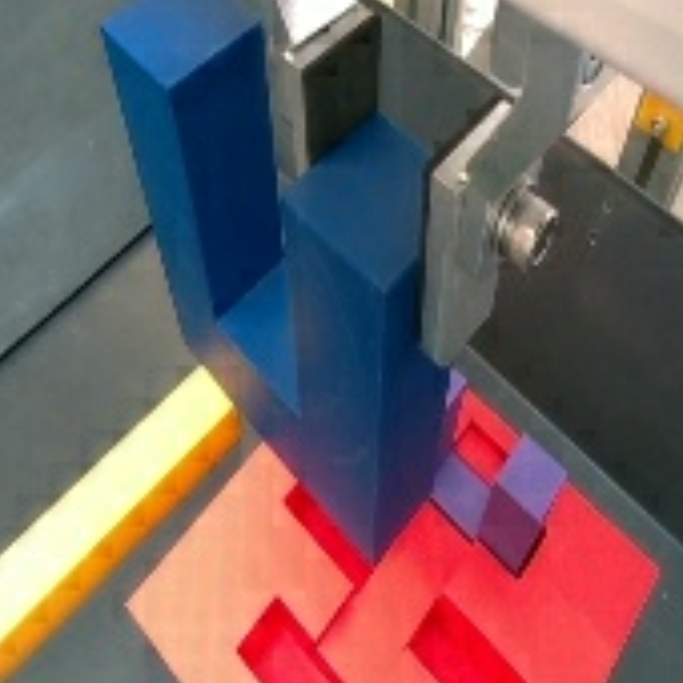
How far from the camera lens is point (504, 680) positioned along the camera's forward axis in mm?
366

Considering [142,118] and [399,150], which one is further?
[142,118]

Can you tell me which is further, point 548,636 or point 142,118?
point 548,636

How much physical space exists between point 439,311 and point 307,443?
0.078 meters

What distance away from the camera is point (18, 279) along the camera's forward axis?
1.682 ft

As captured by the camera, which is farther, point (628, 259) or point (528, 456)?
point (628, 259)

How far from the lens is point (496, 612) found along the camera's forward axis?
361 millimetres

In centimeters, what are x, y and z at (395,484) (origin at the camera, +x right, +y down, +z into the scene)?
(1.6, 3.2, 18.3)

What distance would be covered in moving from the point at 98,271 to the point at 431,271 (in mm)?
474

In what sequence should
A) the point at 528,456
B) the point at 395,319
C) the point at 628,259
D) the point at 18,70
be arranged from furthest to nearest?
the point at 18,70, the point at 628,259, the point at 528,456, the point at 395,319

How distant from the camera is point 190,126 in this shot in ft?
0.566

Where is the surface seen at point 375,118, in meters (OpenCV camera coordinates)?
(0.008, -0.041, 0.155)

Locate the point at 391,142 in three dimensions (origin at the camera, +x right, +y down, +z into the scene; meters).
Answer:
(0.012, -0.035, 0.151)

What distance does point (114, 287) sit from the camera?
1.775 ft

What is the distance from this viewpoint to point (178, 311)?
244mm

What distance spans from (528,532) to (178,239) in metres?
0.231

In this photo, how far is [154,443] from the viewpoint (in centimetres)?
43.1

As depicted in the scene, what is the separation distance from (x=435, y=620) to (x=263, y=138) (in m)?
0.281

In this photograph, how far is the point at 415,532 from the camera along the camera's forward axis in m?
0.393

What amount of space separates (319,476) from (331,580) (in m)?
0.181

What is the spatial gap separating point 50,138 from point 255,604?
348 mm

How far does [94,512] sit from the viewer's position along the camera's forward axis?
409 millimetres

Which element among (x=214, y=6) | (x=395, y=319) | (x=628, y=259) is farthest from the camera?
(x=628, y=259)
